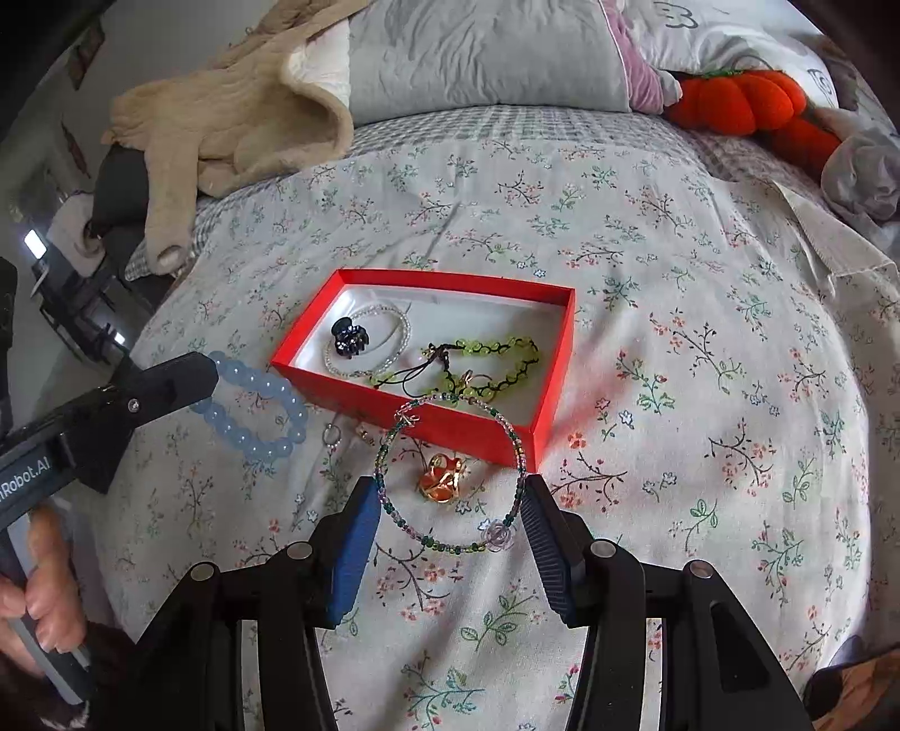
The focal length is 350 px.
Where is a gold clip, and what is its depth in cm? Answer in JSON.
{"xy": [442, 478], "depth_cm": 19.2}
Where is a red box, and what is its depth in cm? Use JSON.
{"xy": [450, 277], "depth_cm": 21.2}
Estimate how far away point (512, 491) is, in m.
0.191
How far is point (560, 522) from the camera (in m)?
0.089
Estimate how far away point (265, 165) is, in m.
0.511
